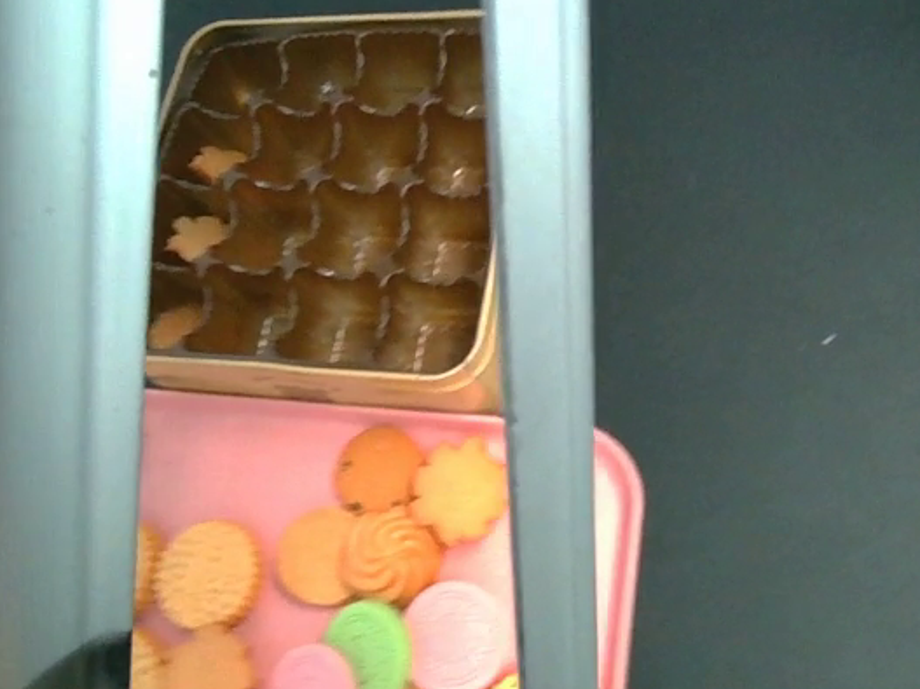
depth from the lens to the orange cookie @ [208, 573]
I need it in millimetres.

321mm

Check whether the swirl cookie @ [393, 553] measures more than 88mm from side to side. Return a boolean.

false

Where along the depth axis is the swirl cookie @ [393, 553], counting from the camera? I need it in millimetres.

305mm

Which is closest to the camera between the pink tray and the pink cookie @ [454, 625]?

the pink cookie

